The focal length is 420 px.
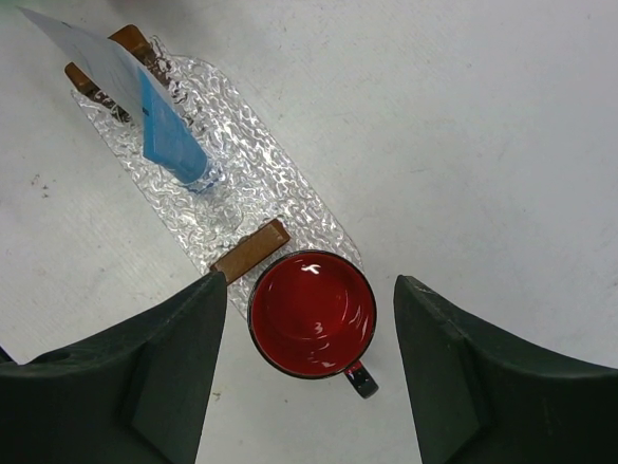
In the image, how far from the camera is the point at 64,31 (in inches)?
8.05

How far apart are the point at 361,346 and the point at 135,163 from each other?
24.7cm

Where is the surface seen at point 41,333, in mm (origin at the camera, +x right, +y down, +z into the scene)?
(-232, 88, 361)

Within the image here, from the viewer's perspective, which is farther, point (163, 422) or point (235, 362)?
point (235, 362)

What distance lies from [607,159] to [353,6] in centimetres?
28.4

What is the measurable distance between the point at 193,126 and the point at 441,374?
0.331 meters

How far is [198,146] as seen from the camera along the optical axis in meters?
0.294

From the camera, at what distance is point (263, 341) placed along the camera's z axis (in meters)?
0.290

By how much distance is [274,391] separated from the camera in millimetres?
370

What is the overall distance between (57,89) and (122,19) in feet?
0.277

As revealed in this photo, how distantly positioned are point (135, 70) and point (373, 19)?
0.825 feet

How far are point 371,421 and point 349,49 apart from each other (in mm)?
340

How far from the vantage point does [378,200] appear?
0.380 metres

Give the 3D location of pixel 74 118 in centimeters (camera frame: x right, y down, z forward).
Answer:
(-20.7, -10.0, 36.8)

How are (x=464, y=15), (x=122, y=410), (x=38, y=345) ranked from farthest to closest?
1. (x=464, y=15)
2. (x=38, y=345)
3. (x=122, y=410)

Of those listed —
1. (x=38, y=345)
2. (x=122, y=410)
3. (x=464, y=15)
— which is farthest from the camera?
(x=464, y=15)

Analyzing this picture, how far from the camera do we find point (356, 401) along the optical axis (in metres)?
0.373

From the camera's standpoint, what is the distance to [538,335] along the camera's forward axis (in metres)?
0.383

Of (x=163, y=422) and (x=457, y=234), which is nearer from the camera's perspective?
(x=163, y=422)

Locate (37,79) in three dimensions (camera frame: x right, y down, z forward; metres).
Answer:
(-0.239, -0.134, 0.367)

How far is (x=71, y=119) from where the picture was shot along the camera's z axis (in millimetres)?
368

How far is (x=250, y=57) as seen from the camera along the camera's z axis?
37.7 cm

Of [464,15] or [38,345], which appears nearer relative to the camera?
[38,345]
